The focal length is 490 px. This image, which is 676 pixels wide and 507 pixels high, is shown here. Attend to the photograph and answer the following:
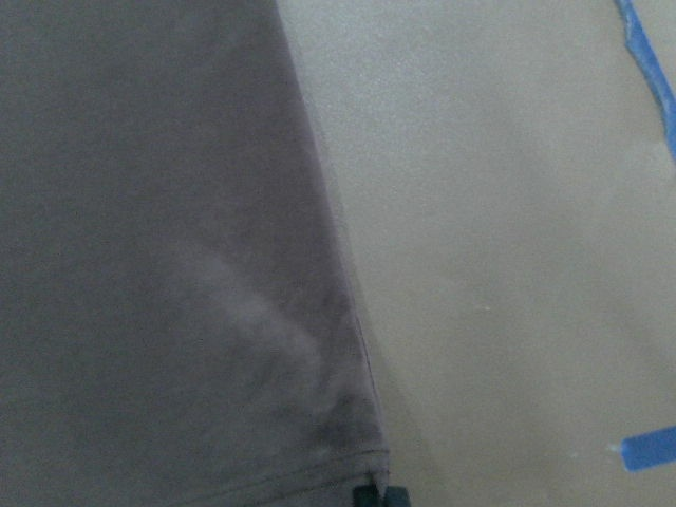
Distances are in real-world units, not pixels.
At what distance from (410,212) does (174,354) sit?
97 mm

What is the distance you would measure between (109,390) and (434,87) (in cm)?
16.3

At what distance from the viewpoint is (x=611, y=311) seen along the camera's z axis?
16.8cm

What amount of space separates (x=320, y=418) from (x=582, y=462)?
85 millimetres

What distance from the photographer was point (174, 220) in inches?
7.14

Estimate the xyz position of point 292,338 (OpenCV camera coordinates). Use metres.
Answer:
(-0.016, 0.030, 0.169)

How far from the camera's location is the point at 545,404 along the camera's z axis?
161 mm

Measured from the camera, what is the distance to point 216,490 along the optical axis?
0.158 metres

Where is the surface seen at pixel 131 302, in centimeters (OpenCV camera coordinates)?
(-7.4, 1.8, 17.4)

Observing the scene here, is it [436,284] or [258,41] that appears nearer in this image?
[436,284]

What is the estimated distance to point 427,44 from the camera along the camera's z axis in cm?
19.6

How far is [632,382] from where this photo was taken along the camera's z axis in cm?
16.2

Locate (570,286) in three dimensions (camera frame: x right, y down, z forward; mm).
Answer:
(81, 12, 170)

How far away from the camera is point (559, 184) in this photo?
7.07 inches

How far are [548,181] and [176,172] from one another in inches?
5.48

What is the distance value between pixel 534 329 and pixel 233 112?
0.137m

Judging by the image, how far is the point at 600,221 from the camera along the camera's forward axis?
0.176 meters

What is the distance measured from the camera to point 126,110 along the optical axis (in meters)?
0.193

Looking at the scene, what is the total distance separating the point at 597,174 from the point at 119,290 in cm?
17.9

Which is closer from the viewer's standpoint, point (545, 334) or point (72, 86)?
point (545, 334)
